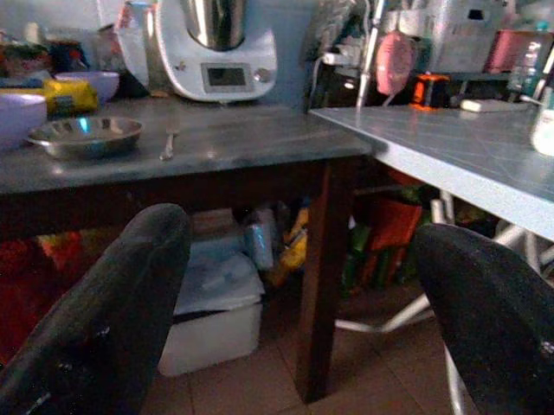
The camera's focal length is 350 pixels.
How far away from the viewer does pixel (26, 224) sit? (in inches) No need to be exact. 17 in
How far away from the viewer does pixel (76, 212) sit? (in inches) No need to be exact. 18 in
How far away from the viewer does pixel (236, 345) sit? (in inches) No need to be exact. 40 in
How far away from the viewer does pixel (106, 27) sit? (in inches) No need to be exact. 35 in
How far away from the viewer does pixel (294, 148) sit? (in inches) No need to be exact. 23 in
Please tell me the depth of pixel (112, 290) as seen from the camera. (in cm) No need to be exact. 6 cm
